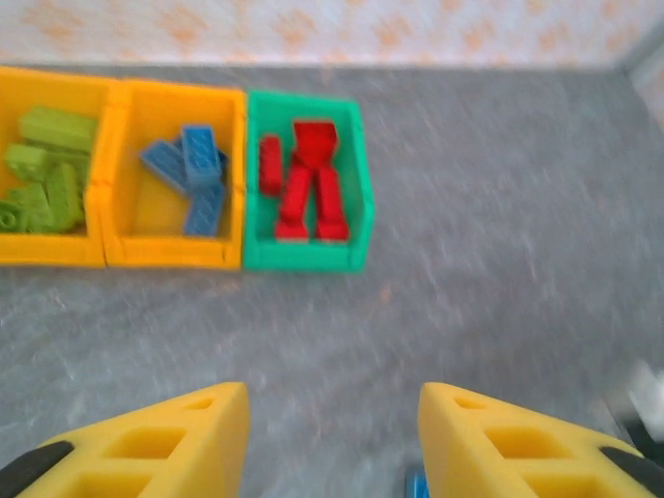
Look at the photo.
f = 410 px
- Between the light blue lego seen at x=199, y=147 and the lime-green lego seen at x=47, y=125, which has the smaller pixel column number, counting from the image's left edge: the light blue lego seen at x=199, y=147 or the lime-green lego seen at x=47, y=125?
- the lime-green lego
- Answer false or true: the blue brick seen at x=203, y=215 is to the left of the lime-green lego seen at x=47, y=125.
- false
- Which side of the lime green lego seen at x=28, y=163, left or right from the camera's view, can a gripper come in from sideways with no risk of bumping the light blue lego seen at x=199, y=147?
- left
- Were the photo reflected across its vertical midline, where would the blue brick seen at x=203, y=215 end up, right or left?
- right
